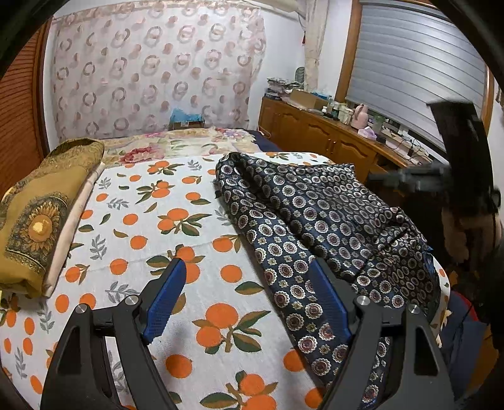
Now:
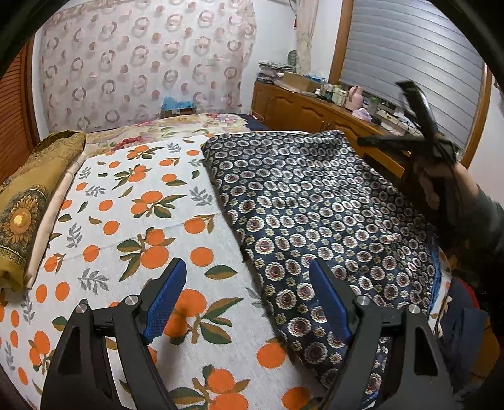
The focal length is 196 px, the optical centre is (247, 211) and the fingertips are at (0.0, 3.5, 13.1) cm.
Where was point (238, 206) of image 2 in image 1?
[258, 227]
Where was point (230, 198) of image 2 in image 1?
[249, 220]
